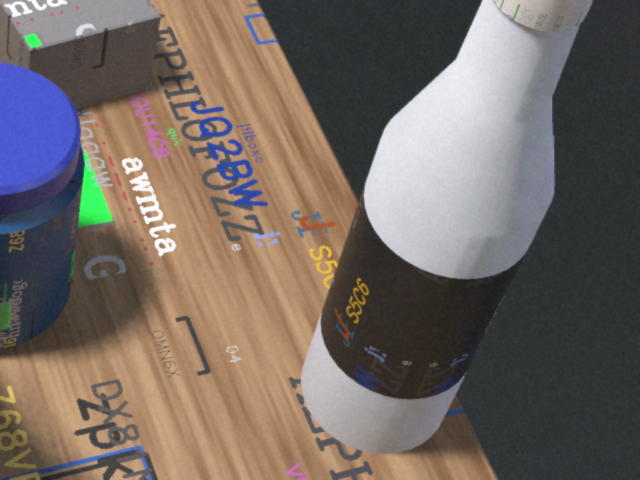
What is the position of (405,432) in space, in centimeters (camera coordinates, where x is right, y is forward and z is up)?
(3.3, 57.3, -7.4)

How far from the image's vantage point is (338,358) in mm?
553

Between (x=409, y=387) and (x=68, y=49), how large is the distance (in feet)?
0.68

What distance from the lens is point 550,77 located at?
447mm

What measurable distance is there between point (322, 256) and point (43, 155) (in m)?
0.16

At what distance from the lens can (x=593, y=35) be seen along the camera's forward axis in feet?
5.61

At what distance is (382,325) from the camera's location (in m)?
0.52

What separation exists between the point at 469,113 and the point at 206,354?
18.5cm

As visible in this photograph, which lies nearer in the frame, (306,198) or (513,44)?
(513,44)

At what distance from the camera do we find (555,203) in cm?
153.6

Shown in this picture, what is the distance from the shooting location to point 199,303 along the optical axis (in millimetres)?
611

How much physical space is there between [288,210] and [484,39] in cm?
22.3

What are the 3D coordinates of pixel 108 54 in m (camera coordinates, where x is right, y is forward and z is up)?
(-0.091, 0.644, 0.080)

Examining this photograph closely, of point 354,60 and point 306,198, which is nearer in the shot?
point 306,198

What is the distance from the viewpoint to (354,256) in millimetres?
521

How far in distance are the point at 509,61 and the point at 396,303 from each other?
108 mm

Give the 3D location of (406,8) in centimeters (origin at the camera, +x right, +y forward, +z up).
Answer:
(9.6, 167.5, 25.8)

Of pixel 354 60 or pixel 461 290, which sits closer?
pixel 461 290

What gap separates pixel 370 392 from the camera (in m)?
0.55

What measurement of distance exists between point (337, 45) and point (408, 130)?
1.15 meters

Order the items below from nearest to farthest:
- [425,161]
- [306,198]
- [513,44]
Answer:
[513,44] → [425,161] → [306,198]

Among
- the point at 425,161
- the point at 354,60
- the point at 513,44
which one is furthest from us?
the point at 354,60

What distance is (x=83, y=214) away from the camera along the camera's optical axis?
0.63 meters
